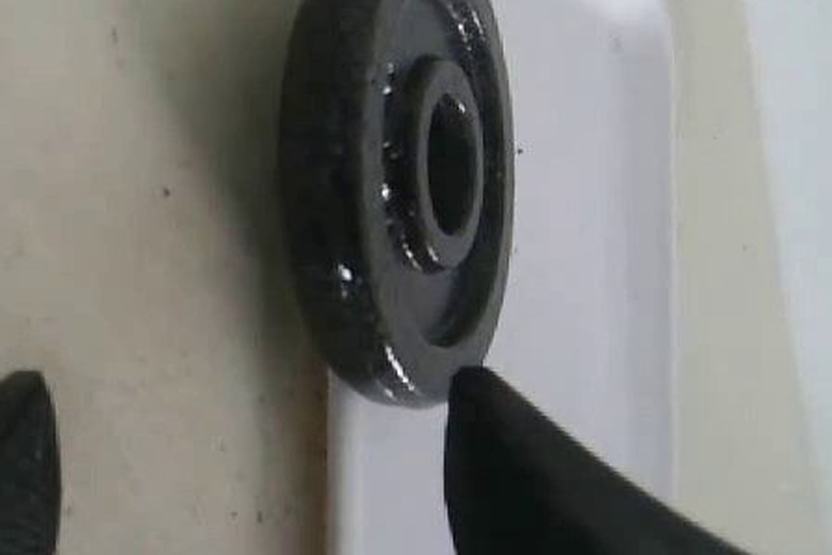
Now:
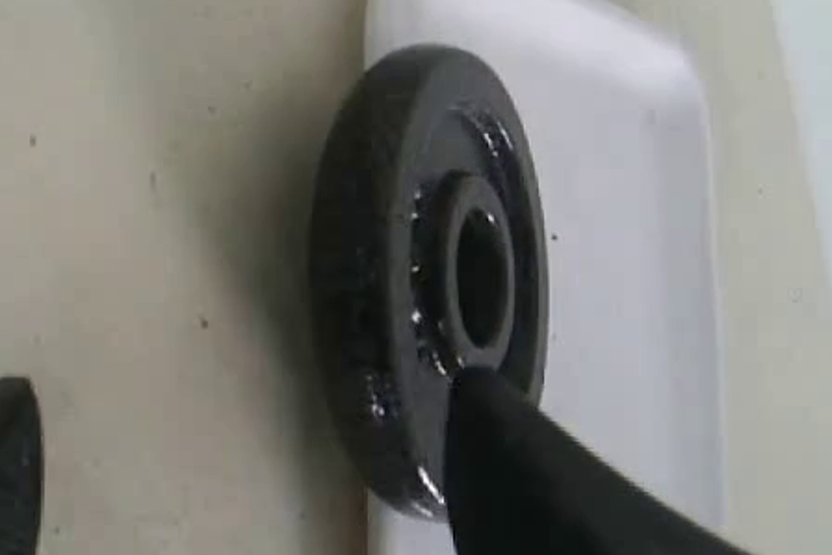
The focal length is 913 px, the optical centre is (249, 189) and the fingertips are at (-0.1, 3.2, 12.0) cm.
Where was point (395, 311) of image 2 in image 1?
[366, 176]
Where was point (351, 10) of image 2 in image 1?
out of view
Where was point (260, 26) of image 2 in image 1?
out of view
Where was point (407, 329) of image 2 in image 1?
[377, 199]
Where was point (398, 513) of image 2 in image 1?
[361, 396]
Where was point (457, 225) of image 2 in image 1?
[429, 109]
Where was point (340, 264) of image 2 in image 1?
[310, 130]
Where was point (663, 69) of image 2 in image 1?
out of view
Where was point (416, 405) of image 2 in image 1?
[384, 276]
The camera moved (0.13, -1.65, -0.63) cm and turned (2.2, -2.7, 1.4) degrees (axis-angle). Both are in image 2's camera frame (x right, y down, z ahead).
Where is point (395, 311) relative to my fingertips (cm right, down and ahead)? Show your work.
Match in image 1: (366, 176)
Lens distortion: small
Without the rotation = (366, 176) rotated by (-2.2, 2.7, -1.4) degrees = (410, 208)
Parallax in y = 208 - 311 = -103 px
Pixels from centre = 208 - 189 = 19 px
Depth = (focal length * move down - pixels from centre * move ahead) / parallax = (913 * (-1.65) - 19 * (-0.63)) / (-103) = (-1506.45 - (-11.97)) / (-103) = -1494.48 / (-103) = 14.5 cm
Right of the camera = (x - centre x) * depth / focal length = (395 - 249) * 14.5 / 913 = 2.3 cm
Down from the camera = (y - centre y) * depth / focal length = (311 - 189) * 14.5 / 913 = 1.9 cm
From the fingertips = (right, down, depth) - fingertips = (2.3, 1.9, 14.5) - (-0.1, 3.2, 12.0) = (2.4, -1.3, 2.5) cm
Between the fingers? no
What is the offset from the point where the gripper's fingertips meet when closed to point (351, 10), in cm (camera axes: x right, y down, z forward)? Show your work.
Match in image 1: out of view, so can't triangulate
Estimated depth ~ 19.7 cm
Right of the camera = (x - centre x) * depth / focal length = (351 - 249) * 19.7 / 913 = 2.2 cm
Down from the camera = (y - centre y) * depth / focal length = (10 - 189) * 19.7 / 913 = -3.9 cm
From the fingertips = (right, down, depth) - fingertips = (2.2, -3.9, 19.7) - (-0.1, 3.2, 12.0) = (2.3, -7.1, 7.7) cm
Between the fingers? no
